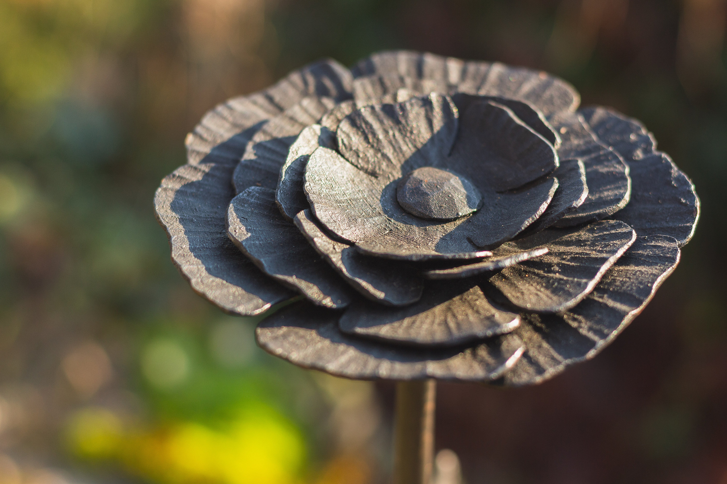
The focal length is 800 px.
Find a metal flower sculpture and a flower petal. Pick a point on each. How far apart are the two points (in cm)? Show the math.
Metal flower sculpture: pixel (427, 218), depth ≈ 17.0 cm
Flower petal: pixel (375, 358), depth ≈ 14.2 cm
Offset across the image ≈ 2.8 cm
Depth offset = 17.0 - 14.2 = 2.8 cm
Straight-line distance = √(offset across the image² + depth offset²) = √(2.8² + 2.8²) = 4.0 cm
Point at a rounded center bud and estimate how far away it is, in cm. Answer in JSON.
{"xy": [438, 194], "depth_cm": 17.0}
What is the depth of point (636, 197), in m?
0.174
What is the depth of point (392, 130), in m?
0.186
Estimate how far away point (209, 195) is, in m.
0.174
